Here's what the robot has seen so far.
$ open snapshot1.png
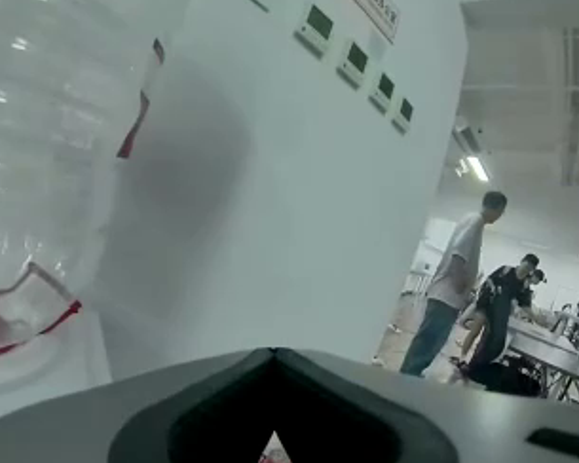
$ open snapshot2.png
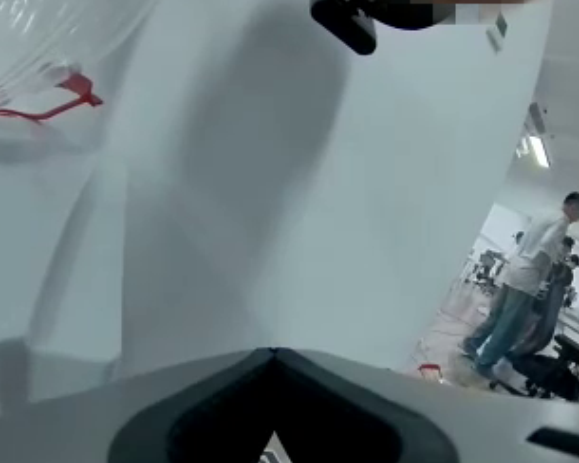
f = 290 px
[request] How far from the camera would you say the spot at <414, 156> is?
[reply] About 22.1 inches
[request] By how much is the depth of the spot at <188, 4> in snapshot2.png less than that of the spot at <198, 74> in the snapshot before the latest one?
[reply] 5.7 inches
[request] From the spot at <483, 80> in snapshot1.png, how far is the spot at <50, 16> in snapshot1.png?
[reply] About 175.9 inches
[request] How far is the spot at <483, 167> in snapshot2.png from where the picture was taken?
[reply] About 29.3 inches
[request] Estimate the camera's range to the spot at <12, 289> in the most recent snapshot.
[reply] About 2.9 inches
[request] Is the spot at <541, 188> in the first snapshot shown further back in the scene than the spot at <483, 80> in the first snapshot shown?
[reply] Yes
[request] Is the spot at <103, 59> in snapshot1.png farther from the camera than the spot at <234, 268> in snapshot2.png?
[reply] No
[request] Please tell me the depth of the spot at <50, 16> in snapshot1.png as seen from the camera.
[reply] About 4.5 inches
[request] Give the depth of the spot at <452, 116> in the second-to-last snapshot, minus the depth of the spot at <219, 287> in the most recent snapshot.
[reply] 23.8 inches
